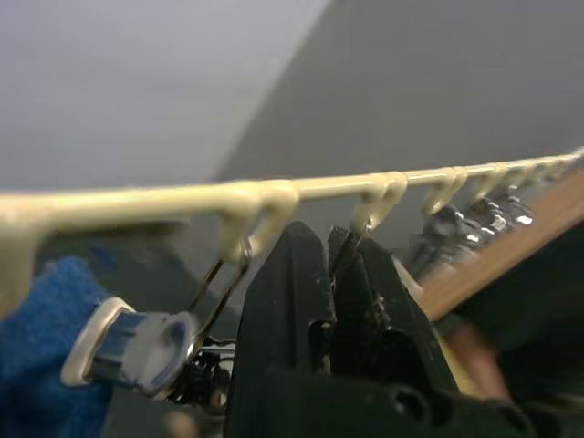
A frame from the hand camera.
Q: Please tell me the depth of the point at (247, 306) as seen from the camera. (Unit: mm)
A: Around 72 millimetres.
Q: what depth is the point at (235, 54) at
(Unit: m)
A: Around 0.884 metres.
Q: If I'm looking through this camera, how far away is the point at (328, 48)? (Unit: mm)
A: 863 millimetres.
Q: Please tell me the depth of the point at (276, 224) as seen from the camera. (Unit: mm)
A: Approximately 82 millimetres.
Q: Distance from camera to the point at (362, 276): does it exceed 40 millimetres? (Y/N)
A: Y
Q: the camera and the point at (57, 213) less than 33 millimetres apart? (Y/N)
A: N
